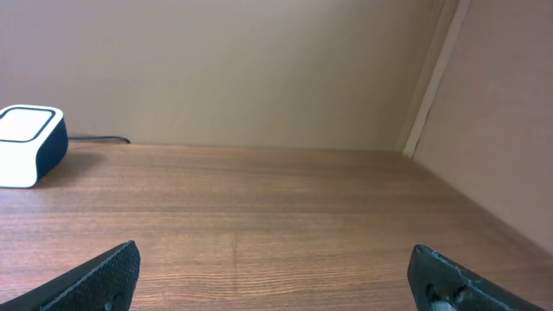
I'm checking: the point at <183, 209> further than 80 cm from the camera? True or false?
false
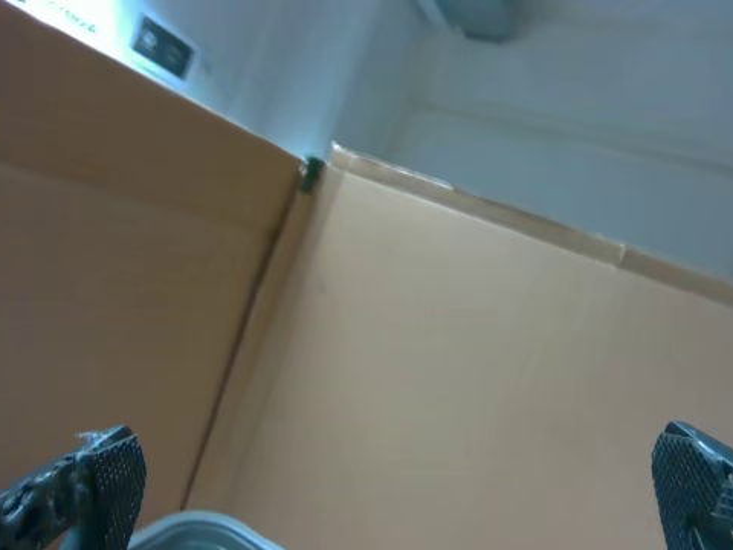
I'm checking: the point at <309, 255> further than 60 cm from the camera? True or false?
true
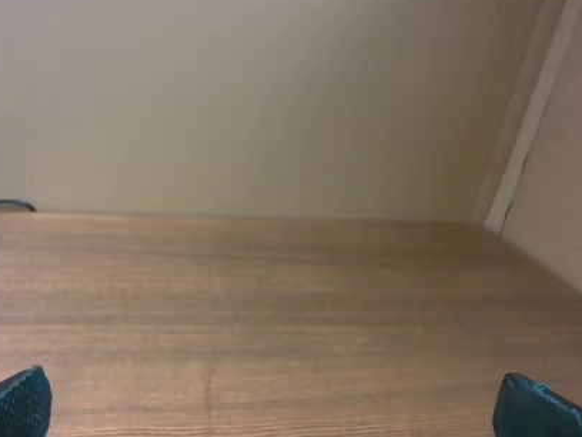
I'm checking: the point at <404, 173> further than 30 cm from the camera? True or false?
true
